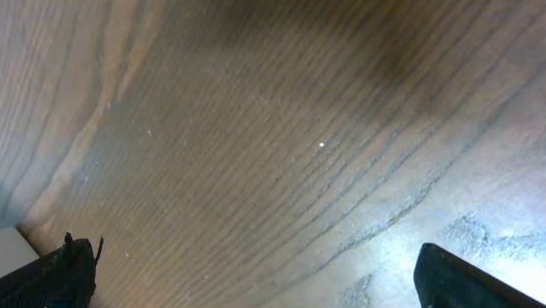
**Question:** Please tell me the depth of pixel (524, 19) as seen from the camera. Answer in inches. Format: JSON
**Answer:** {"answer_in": 4.9}

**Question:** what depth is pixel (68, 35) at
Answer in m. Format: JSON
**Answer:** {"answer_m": 0.212}

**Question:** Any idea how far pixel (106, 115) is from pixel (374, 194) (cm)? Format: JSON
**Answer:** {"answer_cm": 18.1}

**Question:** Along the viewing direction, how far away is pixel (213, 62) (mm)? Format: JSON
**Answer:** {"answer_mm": 176}

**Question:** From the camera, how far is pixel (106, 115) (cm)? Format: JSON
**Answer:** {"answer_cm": 21.8}

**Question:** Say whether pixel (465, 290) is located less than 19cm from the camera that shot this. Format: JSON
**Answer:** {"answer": true}

